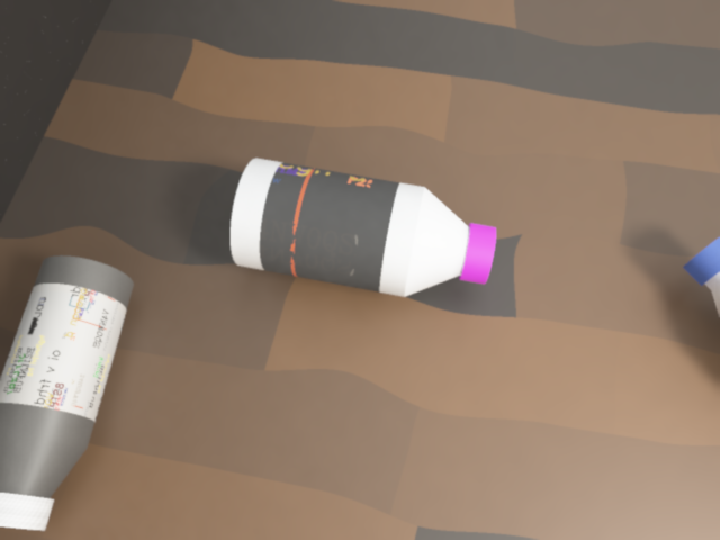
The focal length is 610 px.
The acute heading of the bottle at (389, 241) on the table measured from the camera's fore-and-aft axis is 77°.
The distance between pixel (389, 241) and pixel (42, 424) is 177 millimeters.
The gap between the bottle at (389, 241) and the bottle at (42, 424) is 55 millimeters.
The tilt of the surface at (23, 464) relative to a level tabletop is 30°.
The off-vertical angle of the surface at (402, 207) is 85°.
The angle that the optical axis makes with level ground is 66°.
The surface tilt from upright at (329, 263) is 24°.
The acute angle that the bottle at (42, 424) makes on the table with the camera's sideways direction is 84°.
